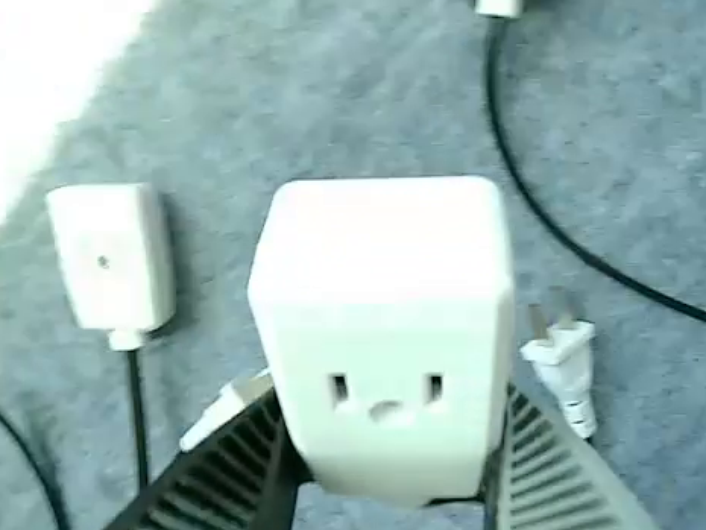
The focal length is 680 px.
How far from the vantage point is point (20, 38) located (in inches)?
9.01

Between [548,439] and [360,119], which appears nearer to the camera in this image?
[548,439]

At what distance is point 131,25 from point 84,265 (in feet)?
0.254

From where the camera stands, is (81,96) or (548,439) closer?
(548,439)

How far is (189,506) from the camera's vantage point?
3.67 inches

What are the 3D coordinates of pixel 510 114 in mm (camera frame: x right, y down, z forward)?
(50, -47, 217)

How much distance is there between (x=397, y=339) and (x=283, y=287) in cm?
1.7

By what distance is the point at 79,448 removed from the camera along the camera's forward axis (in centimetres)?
26.8

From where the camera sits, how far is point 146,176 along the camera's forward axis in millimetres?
237

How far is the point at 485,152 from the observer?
0.221 meters

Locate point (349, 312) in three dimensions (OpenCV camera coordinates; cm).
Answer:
(0.0, 0.6, 8.9)

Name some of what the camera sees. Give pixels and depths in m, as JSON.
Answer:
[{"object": "loose two-prong plug", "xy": [561, 366], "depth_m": 0.229}, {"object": "white outlet socket", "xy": [384, 321], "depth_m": 0.090}]

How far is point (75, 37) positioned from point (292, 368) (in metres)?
0.175

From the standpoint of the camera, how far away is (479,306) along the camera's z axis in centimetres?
8.6

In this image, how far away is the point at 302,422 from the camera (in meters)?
0.107

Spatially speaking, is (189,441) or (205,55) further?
(189,441)

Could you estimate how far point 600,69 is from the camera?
0.211m

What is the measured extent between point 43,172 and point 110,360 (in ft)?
0.232
